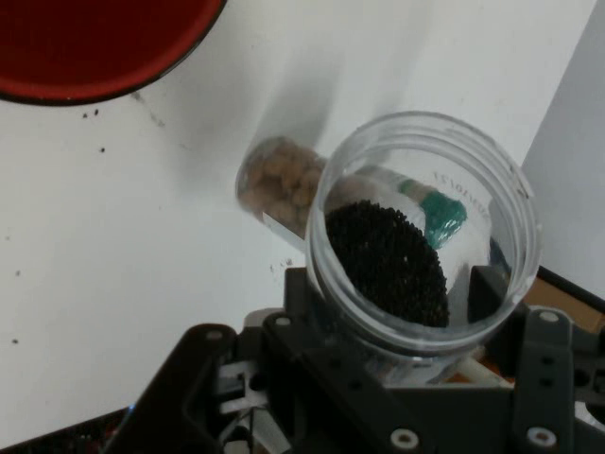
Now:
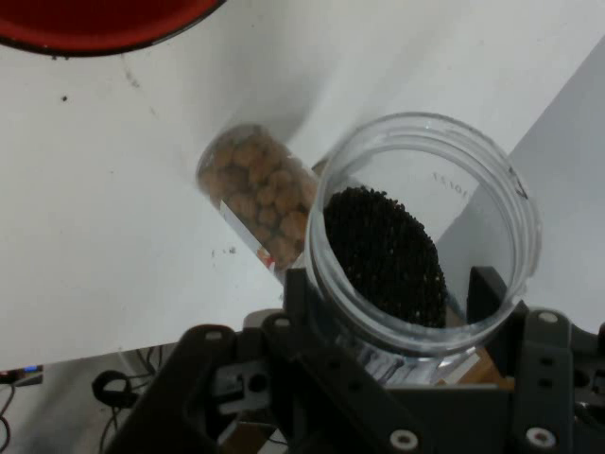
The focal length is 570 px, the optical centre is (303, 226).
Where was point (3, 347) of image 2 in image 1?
[98, 390]
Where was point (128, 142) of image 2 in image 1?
[166, 177]
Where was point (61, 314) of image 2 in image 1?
[144, 350]
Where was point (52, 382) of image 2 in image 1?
hidden
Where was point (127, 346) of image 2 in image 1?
hidden
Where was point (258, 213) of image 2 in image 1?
[297, 214]
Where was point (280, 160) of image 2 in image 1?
[308, 163]
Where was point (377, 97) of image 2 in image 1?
[391, 86]
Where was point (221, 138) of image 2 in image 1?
[250, 156]
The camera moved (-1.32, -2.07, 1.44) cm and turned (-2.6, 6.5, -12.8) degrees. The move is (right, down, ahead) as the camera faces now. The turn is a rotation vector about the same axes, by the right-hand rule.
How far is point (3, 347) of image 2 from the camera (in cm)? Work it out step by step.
Match in image 1: (98, 390)
Lens distortion: small
Corrected for the turn = (98, 390) rotated by (2.6, -6.5, 12.8) degrees = (-6, 312)
Disparity in y = 312 − 347 = -35 px
Pixels from centre = 312 − 226 = 86 px
Depth = (focal length × move down − pixels from centre × move ahead) ÷ disparity = (570 × (-2.07) − 86 × 1.44) ÷ (-35) = (-1179.9 − 123.84) ÷ (-35) = -1303.74 ÷ (-35) = 37.2 cm
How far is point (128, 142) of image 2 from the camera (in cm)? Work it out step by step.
Match in image 1: (166, 177)
Lens distortion: small
Corrected for the turn = (166, 177) rotated by (2.6, -6.5, 12.8) degrees = (113, 111)
Disparity in y = 111 − 142 = -31 px
Pixels from centre = 111 − 226 = -115 px
Depth = (focal length × move down − pixels from centre × move ahead) ÷ disparity = (570 × (-2.07) − (-115) × 1.44) ÷ (-31) = (-1179.9 − (-165.6)) ÷ (-31) = -1014.3 ÷ (-31) = 32.7 cm
